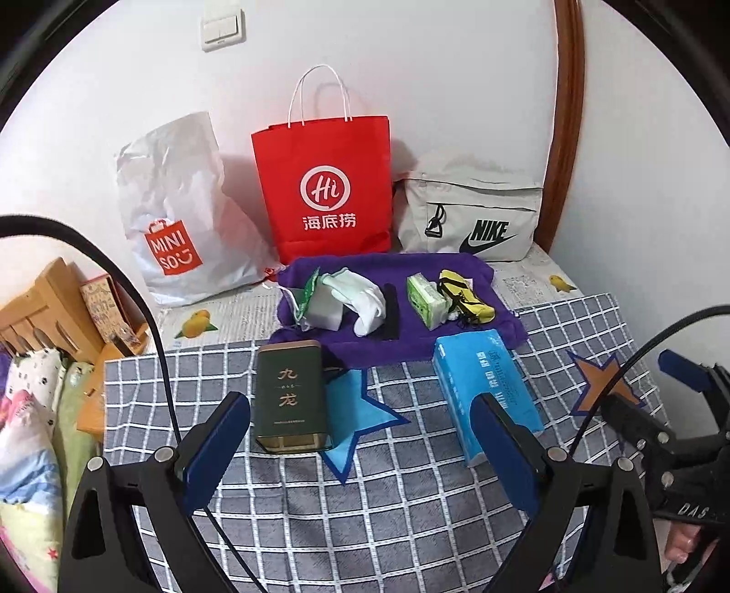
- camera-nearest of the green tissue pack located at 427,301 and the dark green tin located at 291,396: The dark green tin
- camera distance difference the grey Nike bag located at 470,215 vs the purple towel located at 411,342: 11.4 cm
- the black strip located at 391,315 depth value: 43.7 cm
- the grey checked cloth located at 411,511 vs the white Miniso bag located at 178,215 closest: The grey checked cloth
